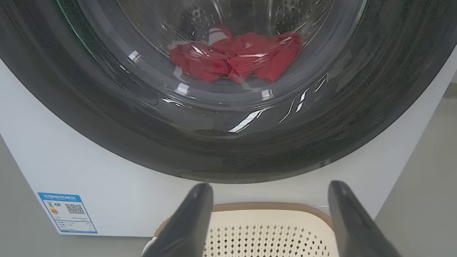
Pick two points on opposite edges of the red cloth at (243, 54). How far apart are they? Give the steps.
True size ~ 16.8 cm
Endpoints: (169, 53), (296, 56)
Size in the image = sqrt((296 - 169)**2 + (56 - 53)**2) = 127 px
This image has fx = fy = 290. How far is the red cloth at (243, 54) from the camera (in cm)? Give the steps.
Distance = focal length * true size / size in the image = 290 * 16.8 / 127 = 38.4 cm
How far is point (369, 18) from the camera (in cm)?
28.8
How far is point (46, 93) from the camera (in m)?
0.303
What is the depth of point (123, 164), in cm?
40.8
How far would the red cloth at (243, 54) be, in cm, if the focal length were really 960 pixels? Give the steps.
Distance = focal length * true size / size in the image = 960 * 16.8 / 127 = 127.0 cm
